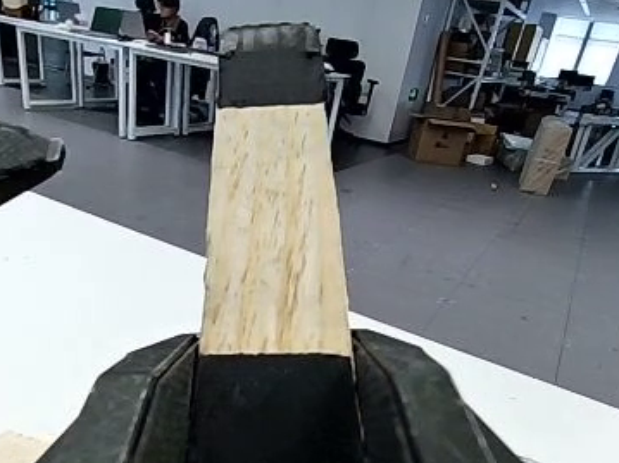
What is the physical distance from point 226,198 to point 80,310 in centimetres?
34.6

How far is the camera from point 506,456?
0.061m

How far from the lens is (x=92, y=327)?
0.394m

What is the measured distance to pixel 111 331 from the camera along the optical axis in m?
0.393

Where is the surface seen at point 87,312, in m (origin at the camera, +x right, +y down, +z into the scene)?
(-0.182, 0.066, 0.415)

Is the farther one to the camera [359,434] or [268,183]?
[268,183]

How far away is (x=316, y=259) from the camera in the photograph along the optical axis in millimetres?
110

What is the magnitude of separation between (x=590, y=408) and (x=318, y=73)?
0.366m

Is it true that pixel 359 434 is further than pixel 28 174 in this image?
No

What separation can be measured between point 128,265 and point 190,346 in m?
0.446

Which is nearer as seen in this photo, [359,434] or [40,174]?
[359,434]

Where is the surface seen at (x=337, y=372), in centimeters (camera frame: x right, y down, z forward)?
(0.5, 2.5, 9.1)

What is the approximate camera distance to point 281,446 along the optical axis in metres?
0.082

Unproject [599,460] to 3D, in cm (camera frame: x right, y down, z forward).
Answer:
(19.0, 15.0, 33.5)

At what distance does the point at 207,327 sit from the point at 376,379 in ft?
0.116

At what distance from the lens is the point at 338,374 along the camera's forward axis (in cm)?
9.1

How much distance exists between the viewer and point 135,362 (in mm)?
82

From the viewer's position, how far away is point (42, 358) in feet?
1.136

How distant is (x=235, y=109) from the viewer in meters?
0.139

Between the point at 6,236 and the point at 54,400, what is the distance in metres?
0.286

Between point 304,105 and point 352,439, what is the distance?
3.44 inches
